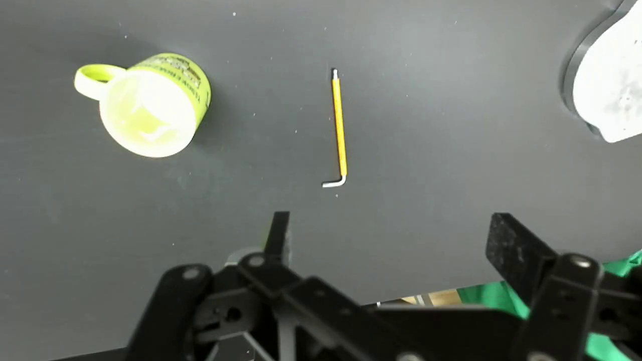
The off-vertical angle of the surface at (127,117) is 60°.
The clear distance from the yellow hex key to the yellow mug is 0.141 m.
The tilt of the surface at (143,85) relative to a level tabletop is 20°.
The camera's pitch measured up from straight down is 30°.
